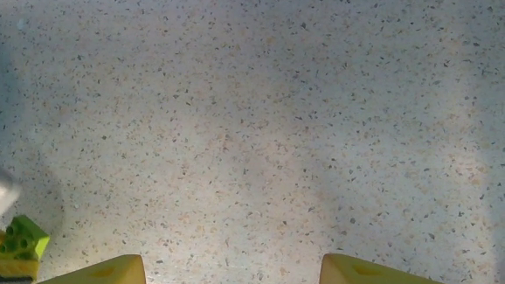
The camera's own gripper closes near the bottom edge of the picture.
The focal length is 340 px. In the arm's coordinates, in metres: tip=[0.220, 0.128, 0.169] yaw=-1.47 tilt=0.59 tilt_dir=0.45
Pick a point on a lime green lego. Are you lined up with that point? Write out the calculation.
Lime green lego: at (26, 241)
Where the gripper would land: (280, 211)
Error right in the picture ≈ -0.187 m
Error up in the picture ≈ -0.022 m
Picture right, in the arm's axes = (cos(yaw), sin(yaw)) = (cos(-1.47), sin(-1.47)) = (0.101, -0.995)
Picture up, in the arm's axes = (-sin(yaw), cos(yaw)) = (0.995, 0.101)
Move = error right · picture right + error up · picture up = -0.187 · (0.101, -0.995) + (-0.022) · (0.995, 0.101) = (-0.041, 0.184) m
Target = tip + move = (0.220, 0.128) + (-0.041, 0.184) = (0.179, 0.312) m
Length of the move = √((-0.041)² + 0.184²) = 0.189 m
Lined up (within 0.02 m)? 0.189 ≥ 0.02, so no
